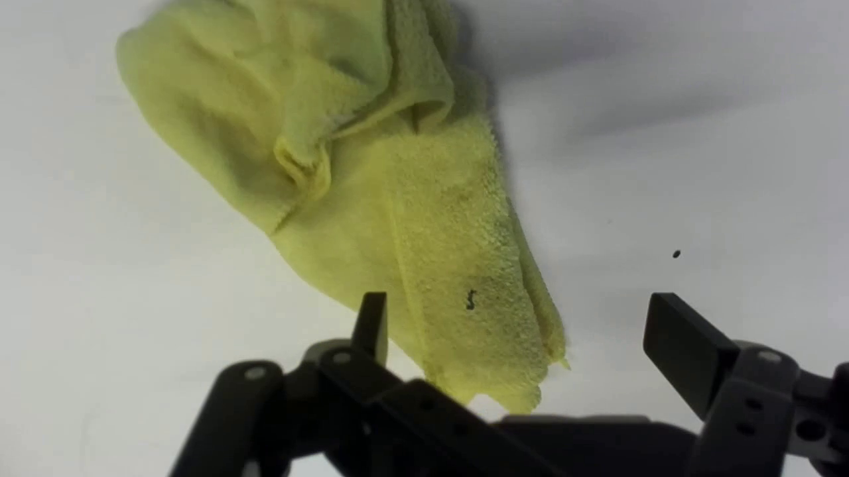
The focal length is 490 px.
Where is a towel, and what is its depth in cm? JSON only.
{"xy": [310, 98], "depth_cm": 21.3}
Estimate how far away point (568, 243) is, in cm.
24.5
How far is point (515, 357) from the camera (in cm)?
25.1
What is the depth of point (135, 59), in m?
0.224
